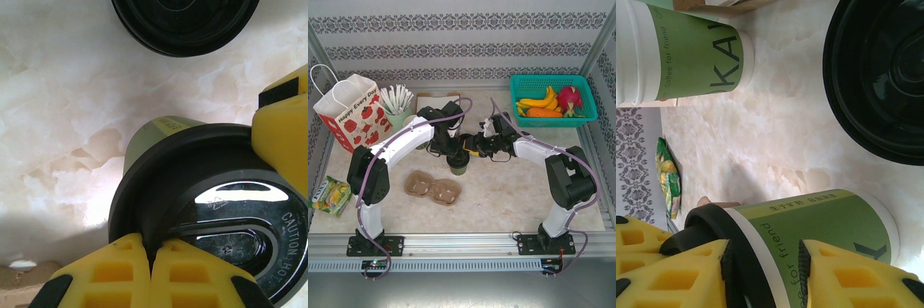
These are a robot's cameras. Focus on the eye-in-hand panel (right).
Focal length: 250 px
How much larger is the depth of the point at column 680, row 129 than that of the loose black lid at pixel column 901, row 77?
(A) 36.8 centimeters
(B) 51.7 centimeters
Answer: (A)
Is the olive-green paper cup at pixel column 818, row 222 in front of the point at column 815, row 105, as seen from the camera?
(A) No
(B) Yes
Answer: (B)
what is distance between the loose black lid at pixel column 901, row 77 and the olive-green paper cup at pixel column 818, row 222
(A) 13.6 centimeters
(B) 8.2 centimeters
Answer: (B)
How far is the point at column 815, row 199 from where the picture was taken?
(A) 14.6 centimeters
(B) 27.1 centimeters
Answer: (A)
